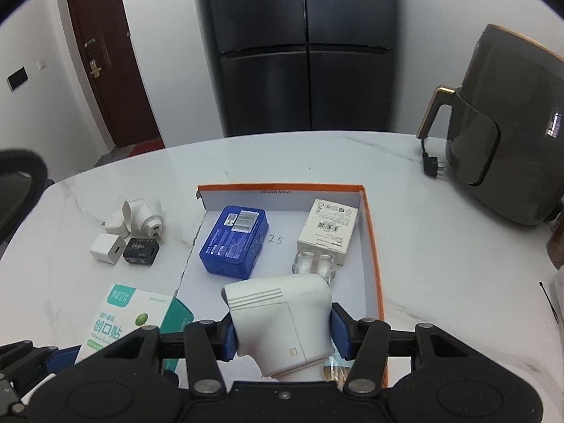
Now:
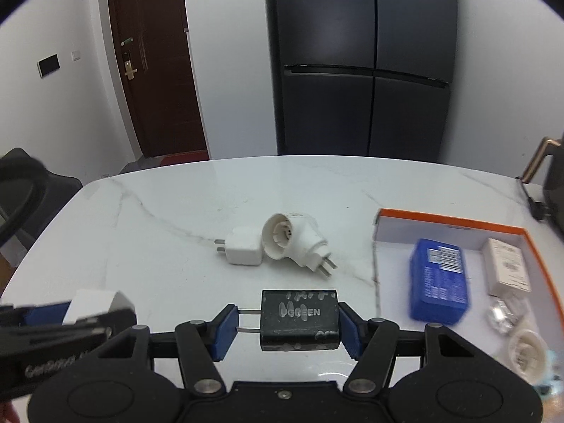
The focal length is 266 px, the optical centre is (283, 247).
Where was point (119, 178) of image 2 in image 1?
[69, 181]
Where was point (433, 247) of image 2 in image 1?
[236, 212]
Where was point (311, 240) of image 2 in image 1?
[145, 216]
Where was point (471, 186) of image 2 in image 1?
[351, 148]
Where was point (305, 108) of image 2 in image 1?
[244, 89]
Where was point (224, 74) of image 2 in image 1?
[166, 69]
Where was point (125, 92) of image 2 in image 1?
[92, 90]
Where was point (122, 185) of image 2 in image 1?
[69, 188]
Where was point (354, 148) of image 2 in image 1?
[296, 122]
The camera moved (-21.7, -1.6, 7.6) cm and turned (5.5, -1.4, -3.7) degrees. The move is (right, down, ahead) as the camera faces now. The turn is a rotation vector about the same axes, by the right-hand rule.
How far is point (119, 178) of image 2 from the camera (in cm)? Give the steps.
Same point in image 1: (69, 181)
Lens distortion: too large to triangulate
Depth ≈ 50.2 cm
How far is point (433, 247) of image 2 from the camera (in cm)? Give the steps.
Same point in image 1: (236, 212)
Lens distortion: too large to triangulate
Depth ≈ 25.7 cm
